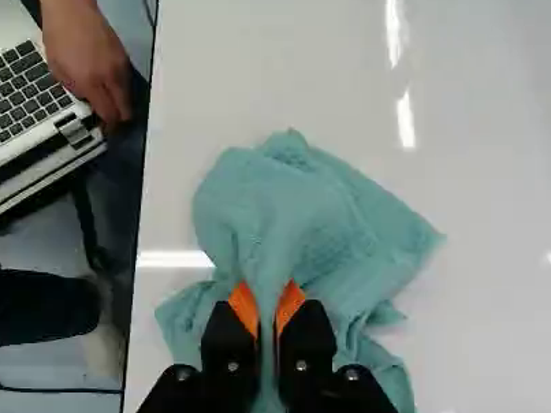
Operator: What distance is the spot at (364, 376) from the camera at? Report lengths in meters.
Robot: I'd estimate 0.118 m.
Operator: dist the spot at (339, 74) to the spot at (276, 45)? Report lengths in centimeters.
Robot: Best guess: 6.0 cm.
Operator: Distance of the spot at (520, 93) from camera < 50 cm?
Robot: Yes.
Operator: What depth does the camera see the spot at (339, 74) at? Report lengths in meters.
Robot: I'd estimate 0.286 m.
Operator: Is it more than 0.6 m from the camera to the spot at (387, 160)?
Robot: No.
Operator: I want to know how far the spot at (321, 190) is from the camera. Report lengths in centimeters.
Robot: That's 17.9 cm.
